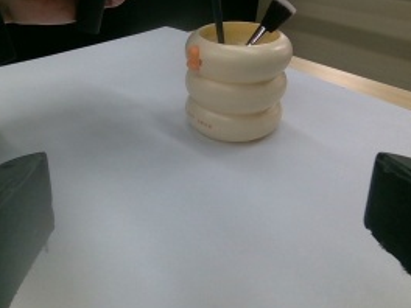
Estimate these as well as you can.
### Give me the depth of the dark-handled brush seen at column 273, row 16. (Unit: centimetres) Digits only.
31.9

### Can you measure pixel column 226, row 232 to the dark-handled brush seen at column 273, row 16, in centimetres? Digits only.
20.5

### How far is pixel column 5, row 159 to pixel column 134, row 291, in centimetres? Digits only.
20.0

